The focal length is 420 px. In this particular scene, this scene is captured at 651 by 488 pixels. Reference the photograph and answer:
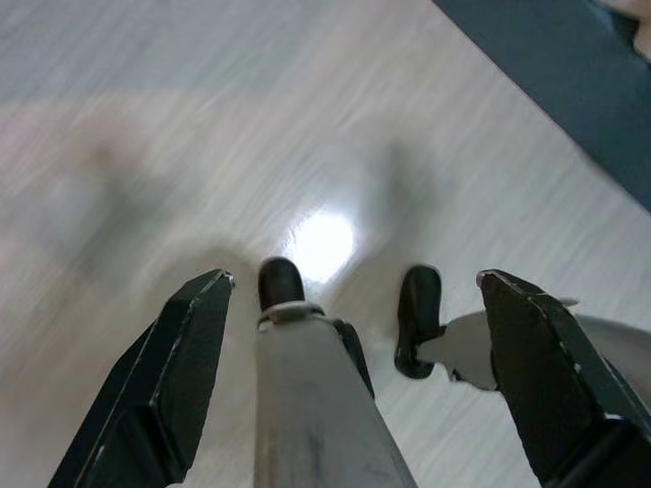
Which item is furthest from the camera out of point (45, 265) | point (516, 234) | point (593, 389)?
point (516, 234)

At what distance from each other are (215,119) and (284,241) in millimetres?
215

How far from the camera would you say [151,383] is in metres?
0.07

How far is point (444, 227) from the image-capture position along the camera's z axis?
27.25 inches

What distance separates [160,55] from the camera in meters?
0.61

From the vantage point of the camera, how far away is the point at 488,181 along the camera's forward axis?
703 mm

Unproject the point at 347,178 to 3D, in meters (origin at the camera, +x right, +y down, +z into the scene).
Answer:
(0.030, -0.101, 0.662)

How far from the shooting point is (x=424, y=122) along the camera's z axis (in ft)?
2.22

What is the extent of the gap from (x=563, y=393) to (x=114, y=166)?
0.66 m

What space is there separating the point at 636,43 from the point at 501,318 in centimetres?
63.4

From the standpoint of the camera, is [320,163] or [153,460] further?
[320,163]

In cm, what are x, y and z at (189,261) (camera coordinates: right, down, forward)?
(-21.3, 3.2, 62.7)

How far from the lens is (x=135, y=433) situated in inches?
2.63

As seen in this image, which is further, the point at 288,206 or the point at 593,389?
the point at 288,206

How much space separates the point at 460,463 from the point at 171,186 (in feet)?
2.21

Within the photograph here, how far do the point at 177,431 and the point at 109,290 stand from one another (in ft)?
2.02

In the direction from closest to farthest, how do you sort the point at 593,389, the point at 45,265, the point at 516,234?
1. the point at 593,389
2. the point at 45,265
3. the point at 516,234

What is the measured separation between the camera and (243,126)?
0.63m

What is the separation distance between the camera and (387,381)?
0.69 metres

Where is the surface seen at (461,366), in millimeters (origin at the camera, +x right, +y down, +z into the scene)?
(148, 141, 457)

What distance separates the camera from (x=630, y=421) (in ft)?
0.21

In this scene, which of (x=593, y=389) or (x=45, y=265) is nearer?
(x=593, y=389)

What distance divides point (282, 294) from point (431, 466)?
16.23 inches
